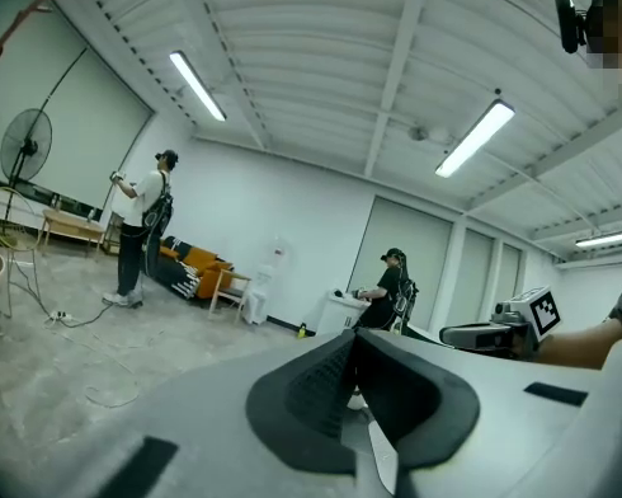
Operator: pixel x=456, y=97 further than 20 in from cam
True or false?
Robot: true
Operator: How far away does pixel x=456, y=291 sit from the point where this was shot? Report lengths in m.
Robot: 2.804 m
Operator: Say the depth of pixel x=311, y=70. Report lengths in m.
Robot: 1.544 m
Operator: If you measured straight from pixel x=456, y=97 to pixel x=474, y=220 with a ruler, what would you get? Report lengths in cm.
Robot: 258.3 cm
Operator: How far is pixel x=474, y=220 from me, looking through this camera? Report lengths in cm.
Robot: 278.0 cm
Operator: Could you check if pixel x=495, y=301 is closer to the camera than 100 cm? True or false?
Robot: false
